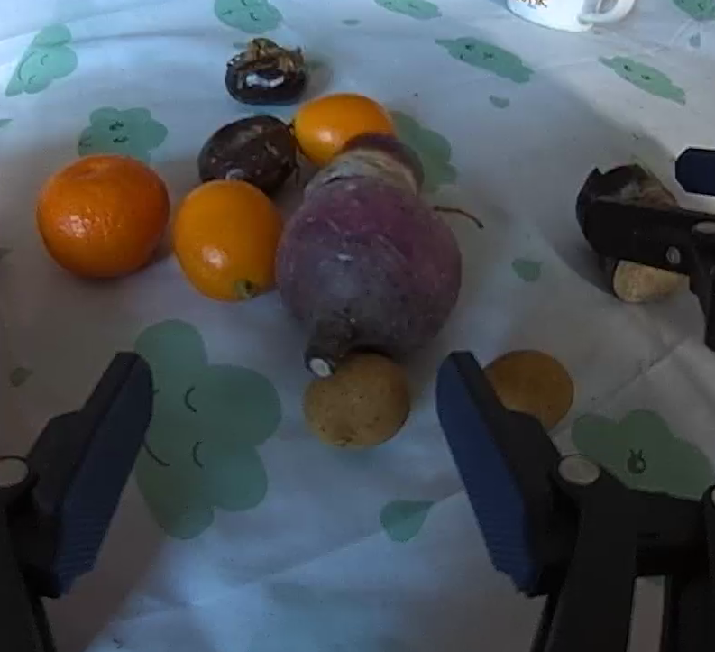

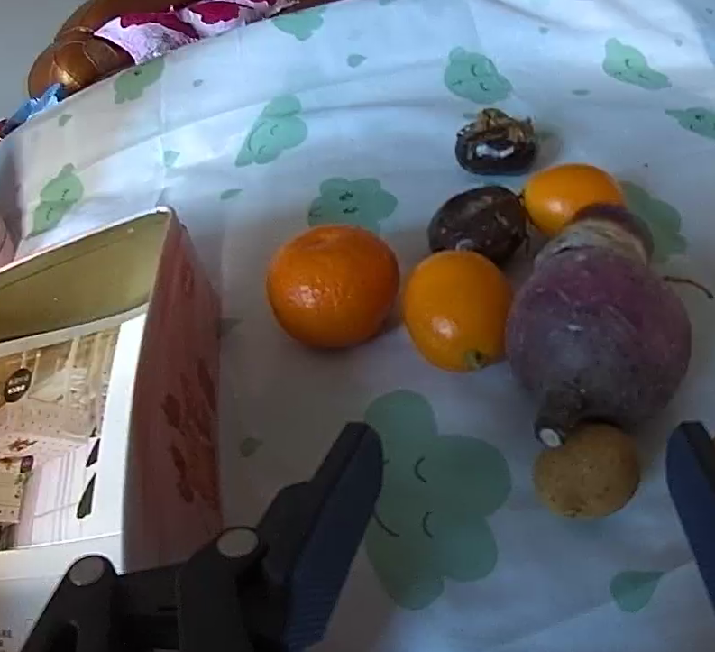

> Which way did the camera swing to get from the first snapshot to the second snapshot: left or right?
Left
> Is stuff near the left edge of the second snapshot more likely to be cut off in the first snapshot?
Yes
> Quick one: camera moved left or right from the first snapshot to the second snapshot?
Left
